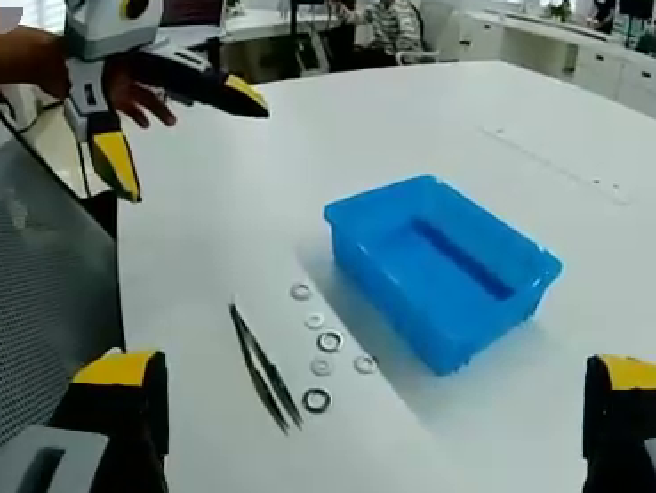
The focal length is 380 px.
what is distance of the point at (x=210, y=273) to the camera
In centimeters, please.
about 33.5cm
Which has the larger depth value, the container at (x=440, y=262) or the point at (x=509, y=130)?
the point at (x=509, y=130)
Measure how far the point at (x=73, y=331) and the container at (x=440, y=262) are from each other. In centimeters, please.
about 32.2cm
